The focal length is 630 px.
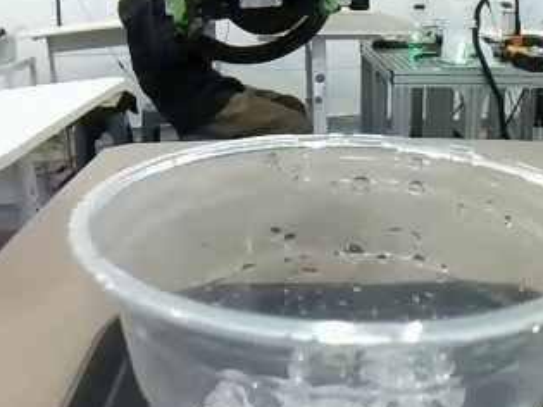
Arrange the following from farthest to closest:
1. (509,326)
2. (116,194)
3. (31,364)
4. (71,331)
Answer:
(71,331)
(31,364)
(116,194)
(509,326)

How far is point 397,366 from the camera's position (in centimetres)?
7.2

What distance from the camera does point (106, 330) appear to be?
12.62 inches

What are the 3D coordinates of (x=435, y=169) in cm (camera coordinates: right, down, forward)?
(3.7, -0.8, 13.7)

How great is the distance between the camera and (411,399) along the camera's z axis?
7.5cm

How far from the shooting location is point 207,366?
8.3 centimetres

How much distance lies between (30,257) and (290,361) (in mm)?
418

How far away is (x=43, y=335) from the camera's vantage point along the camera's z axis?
348 millimetres

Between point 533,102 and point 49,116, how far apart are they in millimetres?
1811

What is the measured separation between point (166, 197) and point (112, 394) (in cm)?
19.7

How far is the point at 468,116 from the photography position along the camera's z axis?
7.189ft

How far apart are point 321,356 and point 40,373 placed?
0.282m

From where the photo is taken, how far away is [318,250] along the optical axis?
0.149m

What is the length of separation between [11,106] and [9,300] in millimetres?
667

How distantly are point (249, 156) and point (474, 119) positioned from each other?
2.207 metres

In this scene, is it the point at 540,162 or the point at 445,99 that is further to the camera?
the point at 445,99

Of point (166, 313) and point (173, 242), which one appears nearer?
point (166, 313)

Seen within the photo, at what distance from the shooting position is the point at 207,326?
7.8 centimetres

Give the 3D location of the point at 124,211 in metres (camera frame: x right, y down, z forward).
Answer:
(-0.028, 0.001, 0.116)

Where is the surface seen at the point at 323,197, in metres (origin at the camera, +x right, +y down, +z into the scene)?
(0.012, -0.001, 0.146)

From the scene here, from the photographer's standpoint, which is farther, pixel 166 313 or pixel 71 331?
pixel 71 331

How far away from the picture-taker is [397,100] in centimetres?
219.7

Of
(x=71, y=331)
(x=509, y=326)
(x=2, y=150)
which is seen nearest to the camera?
(x=509, y=326)
